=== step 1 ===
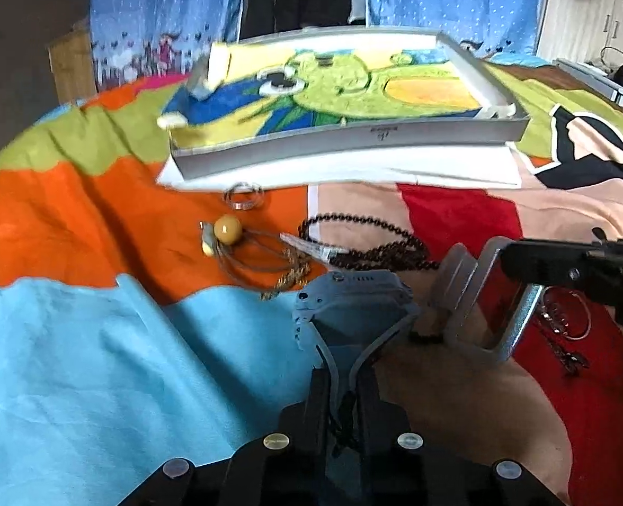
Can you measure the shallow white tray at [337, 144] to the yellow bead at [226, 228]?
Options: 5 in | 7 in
5 in
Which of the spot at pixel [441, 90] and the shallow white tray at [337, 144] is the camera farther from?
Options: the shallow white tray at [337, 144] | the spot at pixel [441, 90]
the spot at pixel [441, 90]
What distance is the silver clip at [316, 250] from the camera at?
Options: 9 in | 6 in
9 in
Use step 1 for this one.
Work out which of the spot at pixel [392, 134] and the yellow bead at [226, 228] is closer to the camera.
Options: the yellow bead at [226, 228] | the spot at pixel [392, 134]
the yellow bead at [226, 228]
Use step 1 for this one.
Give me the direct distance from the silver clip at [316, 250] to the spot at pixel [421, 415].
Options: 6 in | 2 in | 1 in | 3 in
6 in
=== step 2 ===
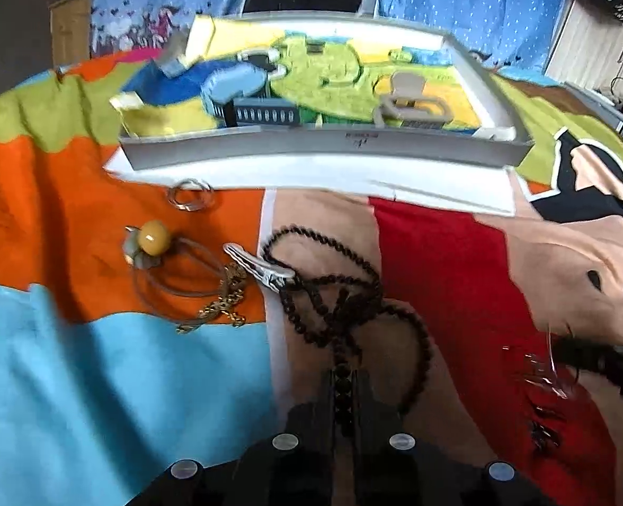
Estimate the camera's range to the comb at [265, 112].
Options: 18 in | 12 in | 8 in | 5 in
8 in
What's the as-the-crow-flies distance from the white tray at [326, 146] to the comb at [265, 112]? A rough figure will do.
2 in.
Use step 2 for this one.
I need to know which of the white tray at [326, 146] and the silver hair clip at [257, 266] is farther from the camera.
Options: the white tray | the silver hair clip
the white tray
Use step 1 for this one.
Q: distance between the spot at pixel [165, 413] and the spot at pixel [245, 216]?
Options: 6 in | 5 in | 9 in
6 in
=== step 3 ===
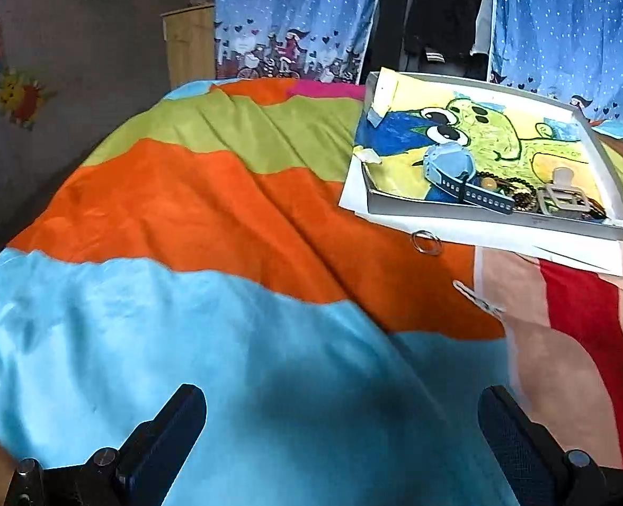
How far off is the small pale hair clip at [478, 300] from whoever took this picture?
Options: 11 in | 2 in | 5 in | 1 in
11 in
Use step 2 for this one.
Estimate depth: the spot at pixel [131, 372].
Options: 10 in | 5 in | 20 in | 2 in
5 in
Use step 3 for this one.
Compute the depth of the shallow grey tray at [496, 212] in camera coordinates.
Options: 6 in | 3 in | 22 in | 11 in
11 in
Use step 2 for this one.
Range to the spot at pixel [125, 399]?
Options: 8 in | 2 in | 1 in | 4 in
4 in
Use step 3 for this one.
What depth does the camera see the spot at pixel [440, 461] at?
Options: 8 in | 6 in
6 in
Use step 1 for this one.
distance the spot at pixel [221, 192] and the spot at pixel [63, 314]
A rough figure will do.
6 in.
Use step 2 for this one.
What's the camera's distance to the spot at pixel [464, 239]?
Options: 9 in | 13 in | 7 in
9 in
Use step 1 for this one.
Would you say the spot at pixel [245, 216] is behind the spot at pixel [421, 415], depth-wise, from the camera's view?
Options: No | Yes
Yes
